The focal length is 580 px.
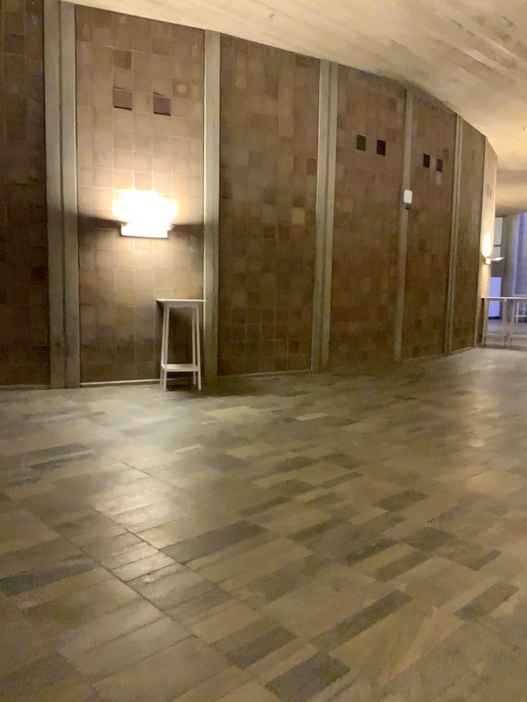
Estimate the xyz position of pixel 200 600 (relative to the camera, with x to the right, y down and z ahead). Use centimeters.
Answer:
(-27, 113, 257)

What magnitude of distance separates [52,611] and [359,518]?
180cm

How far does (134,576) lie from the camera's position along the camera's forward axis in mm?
2771

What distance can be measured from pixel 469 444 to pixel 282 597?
2925 millimetres

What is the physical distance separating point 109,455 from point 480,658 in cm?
316

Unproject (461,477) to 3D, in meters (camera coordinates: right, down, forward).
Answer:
(1.43, 0.97, 4.22)

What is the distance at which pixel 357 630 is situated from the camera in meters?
2.37

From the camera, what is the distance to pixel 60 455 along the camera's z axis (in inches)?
180

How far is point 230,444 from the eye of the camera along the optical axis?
4.97 m

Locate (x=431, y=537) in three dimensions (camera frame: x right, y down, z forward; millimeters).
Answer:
(938, 1081, 3252)

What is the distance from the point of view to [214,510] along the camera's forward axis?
360 centimetres

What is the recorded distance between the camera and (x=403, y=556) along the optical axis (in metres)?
3.02

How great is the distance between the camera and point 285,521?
11.3 feet

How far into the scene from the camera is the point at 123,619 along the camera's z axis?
2.42 meters

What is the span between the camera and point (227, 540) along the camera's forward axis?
10.4 feet

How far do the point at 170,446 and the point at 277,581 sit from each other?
7.51 ft
